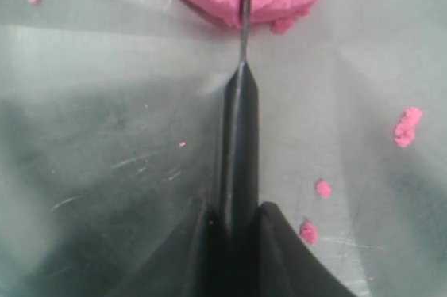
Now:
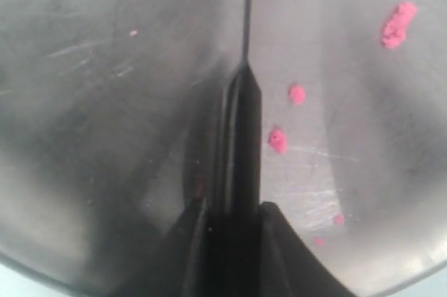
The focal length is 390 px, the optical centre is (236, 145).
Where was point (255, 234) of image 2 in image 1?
moved
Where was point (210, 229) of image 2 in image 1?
on the gripper
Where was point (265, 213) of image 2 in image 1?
on the gripper
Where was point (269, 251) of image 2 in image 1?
on the gripper
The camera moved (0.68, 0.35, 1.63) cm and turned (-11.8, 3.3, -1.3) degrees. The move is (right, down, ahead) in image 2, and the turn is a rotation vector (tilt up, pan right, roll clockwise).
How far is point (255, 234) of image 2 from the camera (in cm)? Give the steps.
Match in image 1: it moved, so can't triangulate
Depth ≈ 10.9 cm
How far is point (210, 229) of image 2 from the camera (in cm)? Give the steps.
Match in image 1: it moves with the camera, so can't triangulate
Depth ≈ 10.3 cm
